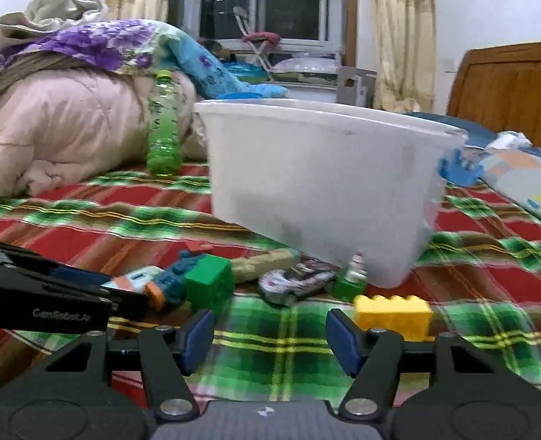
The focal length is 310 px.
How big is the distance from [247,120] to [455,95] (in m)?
1.608

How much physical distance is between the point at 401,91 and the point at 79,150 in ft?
6.420

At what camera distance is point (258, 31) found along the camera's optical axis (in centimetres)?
245.0

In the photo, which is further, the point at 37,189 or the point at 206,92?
the point at 206,92

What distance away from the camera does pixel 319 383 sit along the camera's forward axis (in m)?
0.161

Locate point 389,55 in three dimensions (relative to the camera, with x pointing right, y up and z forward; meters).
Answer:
(0.772, 1.090, 1.765)

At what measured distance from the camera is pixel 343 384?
0.522 ft

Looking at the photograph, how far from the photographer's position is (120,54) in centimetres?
53.7

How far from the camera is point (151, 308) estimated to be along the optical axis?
0.208 metres

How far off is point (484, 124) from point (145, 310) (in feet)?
4.750

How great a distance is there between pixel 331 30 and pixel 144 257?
281.2 centimetres

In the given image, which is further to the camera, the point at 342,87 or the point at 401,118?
the point at 342,87

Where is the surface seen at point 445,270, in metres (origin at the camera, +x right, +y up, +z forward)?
(0.172, -0.047, 0.273)

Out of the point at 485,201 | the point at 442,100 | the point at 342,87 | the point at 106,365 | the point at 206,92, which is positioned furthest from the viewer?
the point at 342,87

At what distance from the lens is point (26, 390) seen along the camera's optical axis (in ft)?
0.146

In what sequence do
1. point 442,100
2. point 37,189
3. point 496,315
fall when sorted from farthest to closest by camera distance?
point 442,100 → point 37,189 → point 496,315

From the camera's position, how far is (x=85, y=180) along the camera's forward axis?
1.696ft

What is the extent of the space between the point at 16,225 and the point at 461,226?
612 millimetres

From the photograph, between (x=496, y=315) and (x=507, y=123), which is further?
(x=507, y=123)

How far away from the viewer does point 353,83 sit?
6.582ft

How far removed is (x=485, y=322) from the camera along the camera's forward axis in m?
0.188

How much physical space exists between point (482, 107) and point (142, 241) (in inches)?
57.99

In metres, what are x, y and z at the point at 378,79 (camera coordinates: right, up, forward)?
(0.703, 0.931, 1.844)
